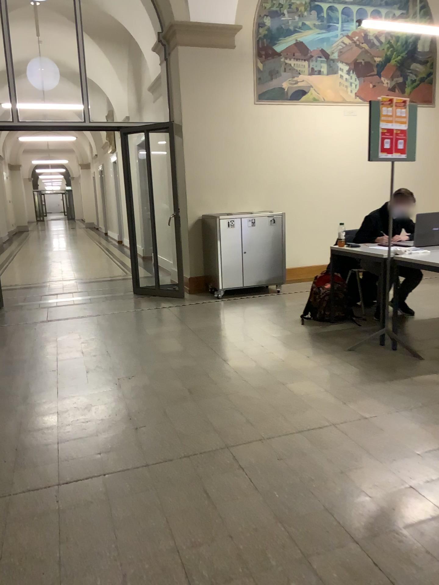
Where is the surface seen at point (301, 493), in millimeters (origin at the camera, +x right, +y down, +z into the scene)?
(342, 853, 1993)

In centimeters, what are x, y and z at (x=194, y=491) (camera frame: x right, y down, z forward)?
(-10, 87, 205)

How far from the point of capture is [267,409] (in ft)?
9.18

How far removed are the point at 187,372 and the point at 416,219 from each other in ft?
8.84

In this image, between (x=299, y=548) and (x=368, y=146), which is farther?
(x=368, y=146)

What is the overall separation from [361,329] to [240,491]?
102 inches

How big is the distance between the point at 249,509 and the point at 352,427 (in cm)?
86

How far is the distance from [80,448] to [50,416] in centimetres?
48

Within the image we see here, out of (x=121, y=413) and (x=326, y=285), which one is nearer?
(x=121, y=413)

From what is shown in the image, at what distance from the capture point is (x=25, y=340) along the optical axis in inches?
172

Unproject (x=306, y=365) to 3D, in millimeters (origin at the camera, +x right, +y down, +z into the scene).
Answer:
(629, 570, 3471)

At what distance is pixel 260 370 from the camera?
11.2 ft

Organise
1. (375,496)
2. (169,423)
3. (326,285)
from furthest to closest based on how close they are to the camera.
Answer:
(326,285)
(169,423)
(375,496)

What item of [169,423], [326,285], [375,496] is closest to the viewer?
[375,496]

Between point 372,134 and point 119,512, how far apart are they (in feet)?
9.55

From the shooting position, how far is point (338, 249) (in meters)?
4.61

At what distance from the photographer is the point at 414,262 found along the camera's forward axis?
3609 mm

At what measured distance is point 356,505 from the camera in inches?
74.8

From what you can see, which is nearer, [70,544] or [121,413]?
[70,544]

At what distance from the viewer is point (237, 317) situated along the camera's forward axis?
4.89 metres

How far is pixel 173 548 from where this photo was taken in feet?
5.66

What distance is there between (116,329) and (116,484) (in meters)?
2.57

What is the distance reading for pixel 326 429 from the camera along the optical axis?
252 cm
